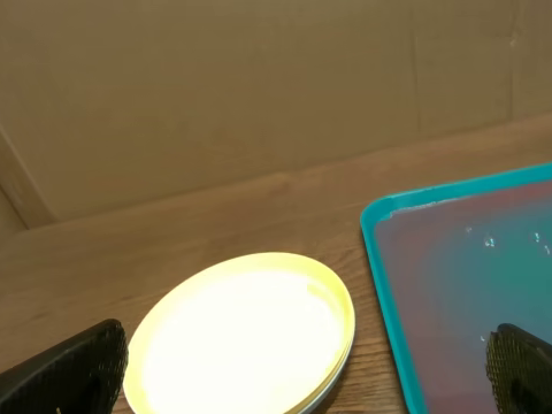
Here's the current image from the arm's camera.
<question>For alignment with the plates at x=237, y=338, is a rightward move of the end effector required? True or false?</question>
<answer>False.</answer>
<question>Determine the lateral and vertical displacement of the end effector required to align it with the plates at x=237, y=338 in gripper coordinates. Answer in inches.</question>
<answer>Left: 2.4 inches, down: 6.6 inches.</answer>
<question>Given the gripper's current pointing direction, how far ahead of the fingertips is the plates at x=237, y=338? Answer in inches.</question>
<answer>6.5 inches.</answer>
